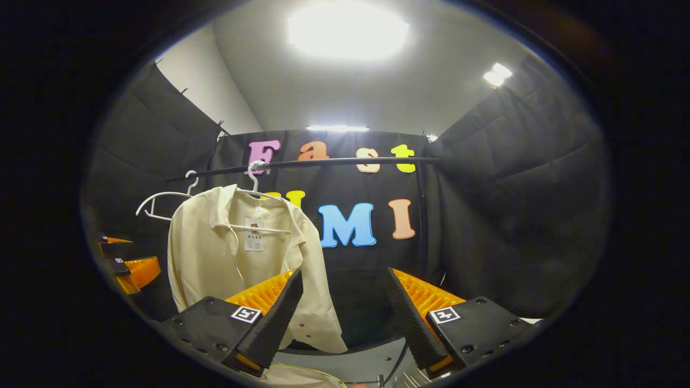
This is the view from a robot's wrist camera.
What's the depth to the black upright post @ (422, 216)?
1.068 m
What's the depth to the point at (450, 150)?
0.945 m
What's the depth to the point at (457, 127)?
0.850 m
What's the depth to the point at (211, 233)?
0.275 m
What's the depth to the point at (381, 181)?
1.151 m
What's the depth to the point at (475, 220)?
0.722 m
